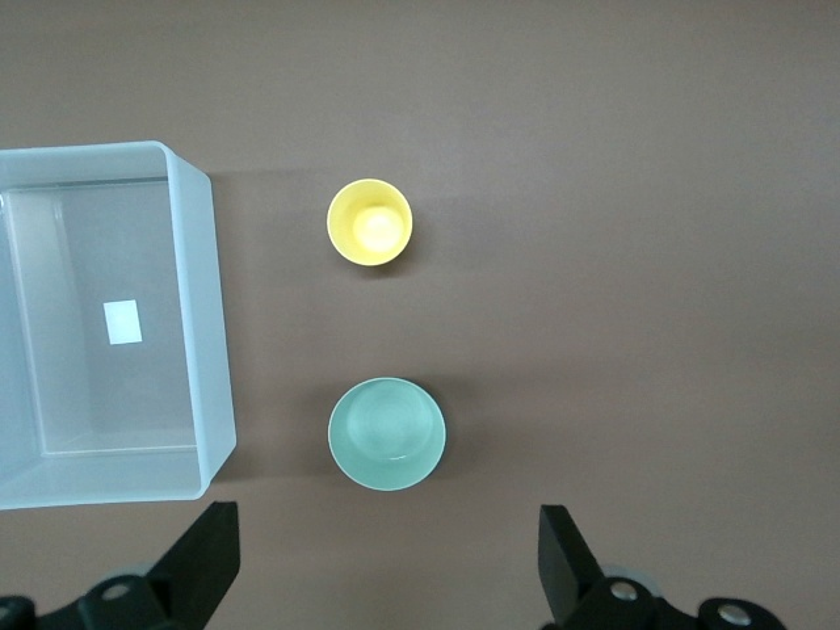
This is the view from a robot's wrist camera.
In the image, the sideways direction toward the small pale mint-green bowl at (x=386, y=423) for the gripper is left.
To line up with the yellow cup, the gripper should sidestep left.
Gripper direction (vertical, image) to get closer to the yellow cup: up.
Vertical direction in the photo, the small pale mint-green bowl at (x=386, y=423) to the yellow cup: up.
